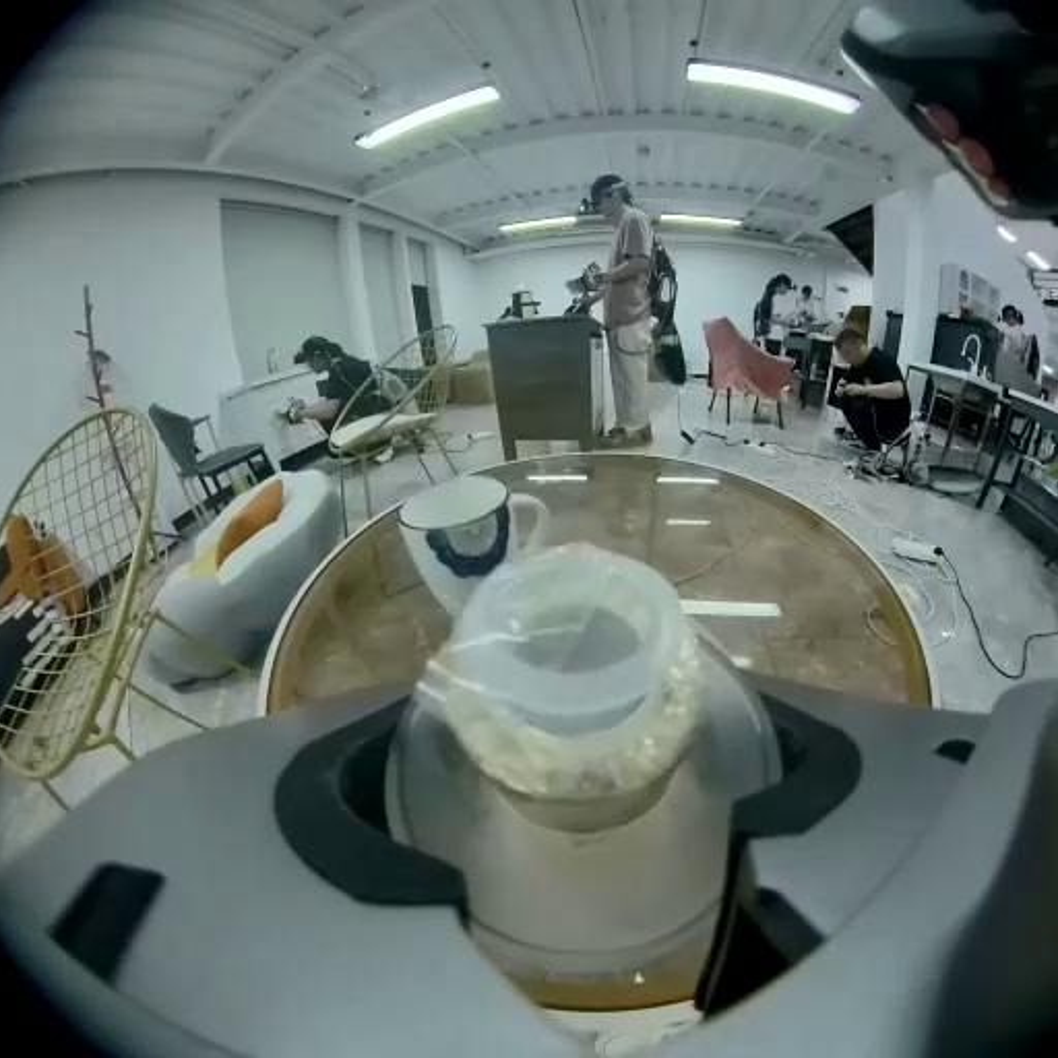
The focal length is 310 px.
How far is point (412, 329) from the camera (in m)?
3.94
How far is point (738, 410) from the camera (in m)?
2.99
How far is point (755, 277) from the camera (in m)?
4.39
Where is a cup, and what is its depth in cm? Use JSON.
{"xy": [461, 527], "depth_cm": 18.0}
